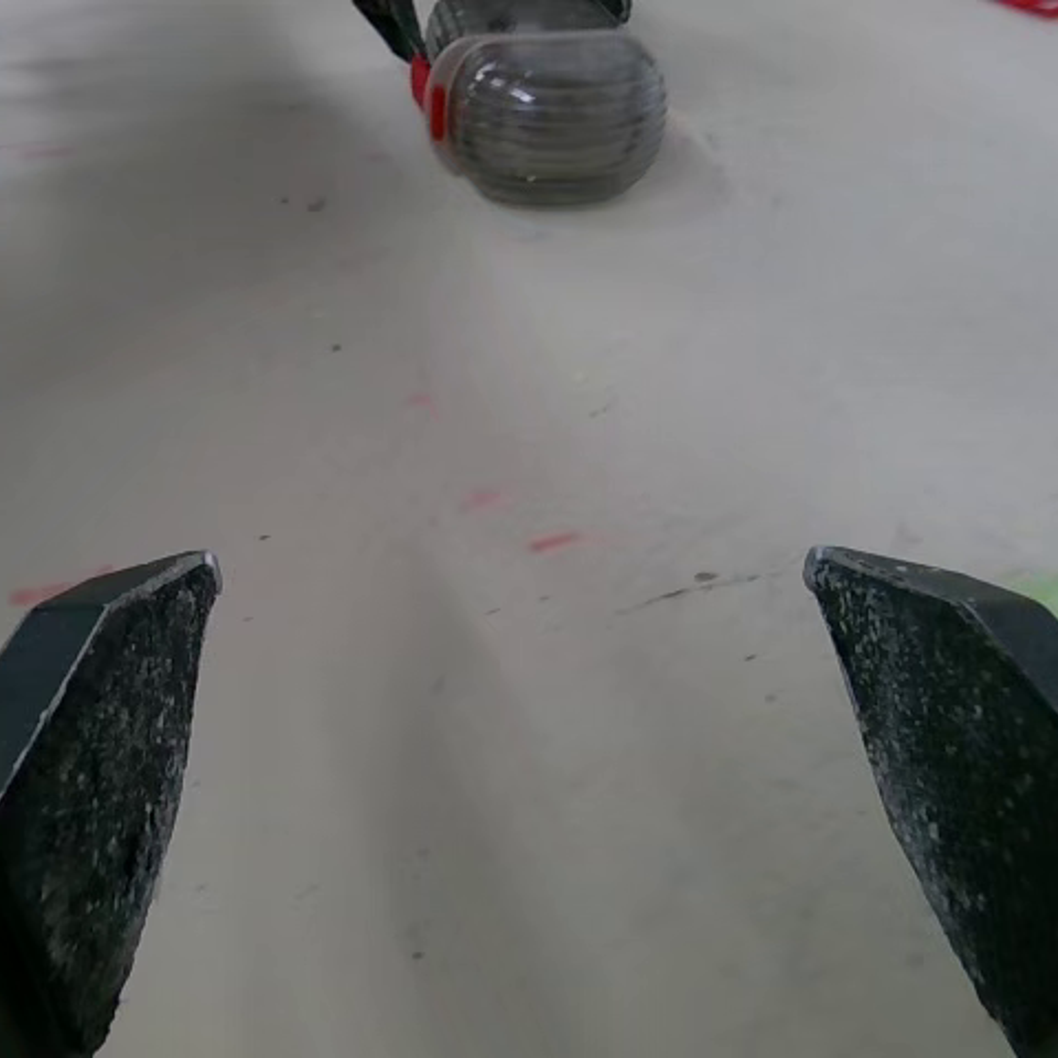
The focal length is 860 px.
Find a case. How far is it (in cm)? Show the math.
Position in the image: (554, 87)
Edges: (419, 104), (666, 104)
Span in the image = 666 - 419 = 247 px
Physical span ≈ 7.8 cm
Distance from the camera = focal length * physical span / span in the image = 860 * 7.8 / 247 = 27.2 cm
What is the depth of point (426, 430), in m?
0.20
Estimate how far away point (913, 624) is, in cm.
8.1
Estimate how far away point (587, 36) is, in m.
0.26
